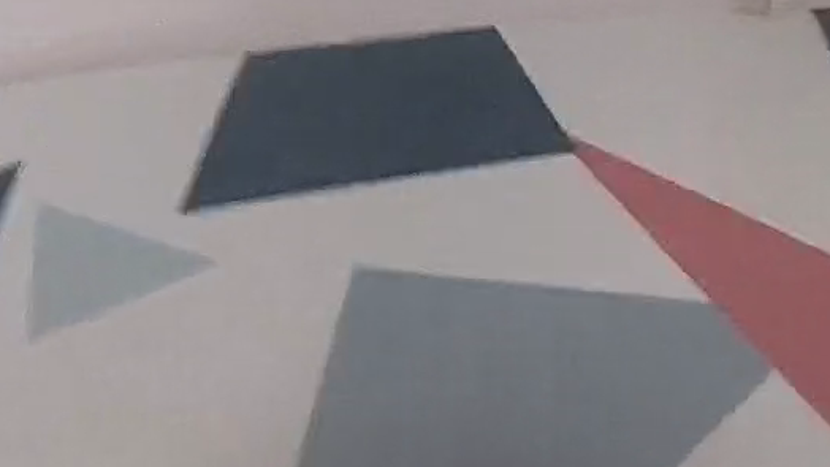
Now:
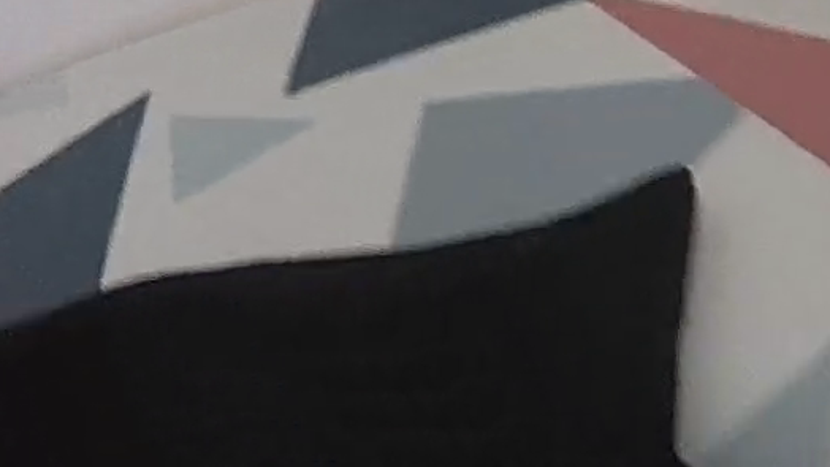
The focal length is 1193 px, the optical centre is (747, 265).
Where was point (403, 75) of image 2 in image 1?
[331, 218]
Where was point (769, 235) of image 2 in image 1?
out of view
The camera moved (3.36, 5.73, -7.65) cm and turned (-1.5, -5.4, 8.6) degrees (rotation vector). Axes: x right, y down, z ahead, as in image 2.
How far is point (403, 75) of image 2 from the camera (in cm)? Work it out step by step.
Same point in image 1: (331, 218)
Lens distortion: too large to triangulate
Depth by eye ≈ 38.3 cm
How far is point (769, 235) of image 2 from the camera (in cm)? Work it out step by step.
Same point in image 1: out of view, so can't triangulate
Depth by eye ≈ 30.3 cm
